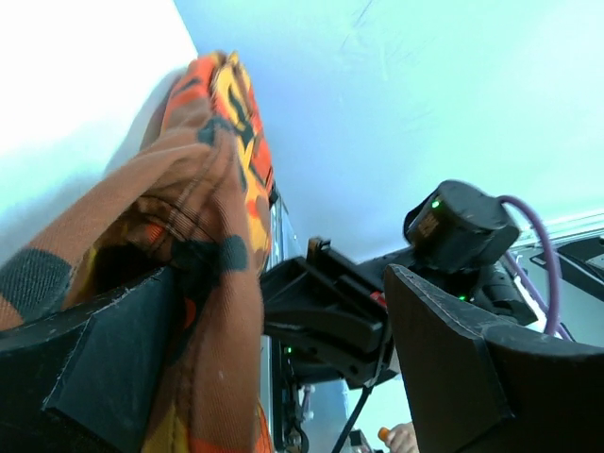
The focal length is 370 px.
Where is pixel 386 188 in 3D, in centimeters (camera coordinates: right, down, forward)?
(15.9, -7.3, 64.5)

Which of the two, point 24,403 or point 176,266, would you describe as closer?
point 24,403

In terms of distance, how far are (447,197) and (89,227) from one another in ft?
0.762

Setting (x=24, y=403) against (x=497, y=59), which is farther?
(x=497, y=59)

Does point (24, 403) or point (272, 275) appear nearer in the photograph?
point (24, 403)

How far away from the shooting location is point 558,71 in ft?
1.648

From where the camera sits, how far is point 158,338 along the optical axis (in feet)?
0.414

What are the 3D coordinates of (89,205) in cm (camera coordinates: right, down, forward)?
(-6.5, -0.8, 11.6)

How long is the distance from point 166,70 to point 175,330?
0.248m

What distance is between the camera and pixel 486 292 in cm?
30.9

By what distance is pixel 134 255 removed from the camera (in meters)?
0.144

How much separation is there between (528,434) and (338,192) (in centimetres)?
59.3

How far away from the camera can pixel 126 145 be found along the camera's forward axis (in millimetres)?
223

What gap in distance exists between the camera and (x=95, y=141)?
19.5 cm

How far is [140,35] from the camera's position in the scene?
0.898 feet

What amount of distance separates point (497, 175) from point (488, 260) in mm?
431

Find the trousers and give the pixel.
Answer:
(209, 189)

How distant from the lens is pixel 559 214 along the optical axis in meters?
0.724
